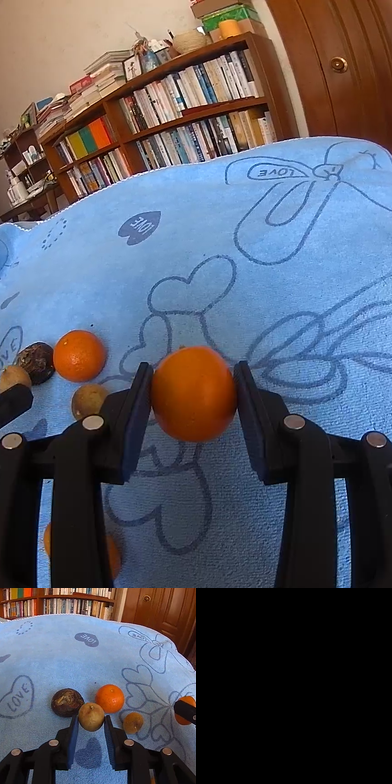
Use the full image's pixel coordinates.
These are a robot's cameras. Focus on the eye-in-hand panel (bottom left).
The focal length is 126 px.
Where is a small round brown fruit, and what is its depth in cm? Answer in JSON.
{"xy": [91, 719], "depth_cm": 11.3}
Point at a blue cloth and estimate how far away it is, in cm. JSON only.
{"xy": [55, 656], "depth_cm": 24.0}
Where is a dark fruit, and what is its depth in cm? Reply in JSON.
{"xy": [67, 702], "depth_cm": 14.7}
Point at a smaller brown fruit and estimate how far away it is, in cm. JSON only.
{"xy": [133, 723], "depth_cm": 14.0}
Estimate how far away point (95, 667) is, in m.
0.23
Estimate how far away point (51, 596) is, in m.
0.97
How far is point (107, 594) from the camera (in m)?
0.88
